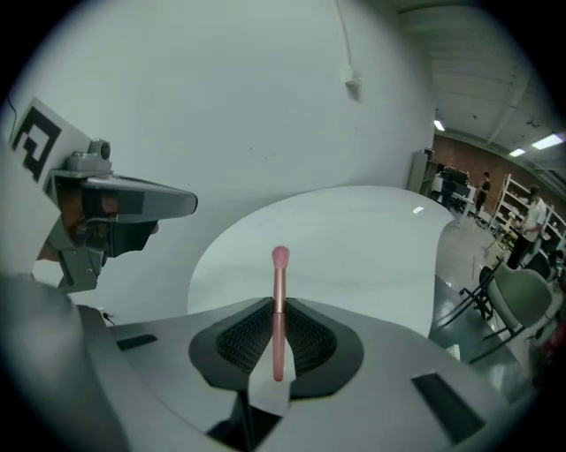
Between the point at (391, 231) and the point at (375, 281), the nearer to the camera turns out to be the point at (375, 281).
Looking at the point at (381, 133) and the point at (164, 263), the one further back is the point at (381, 133).
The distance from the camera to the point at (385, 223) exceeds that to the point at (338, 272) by 11.9 cm.
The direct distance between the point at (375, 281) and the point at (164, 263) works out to 72.3 cm.
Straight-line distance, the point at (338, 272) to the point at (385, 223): 26.9 cm.
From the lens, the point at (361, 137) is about 58.4 cm away.
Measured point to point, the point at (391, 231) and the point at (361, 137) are 58.8 cm apart.
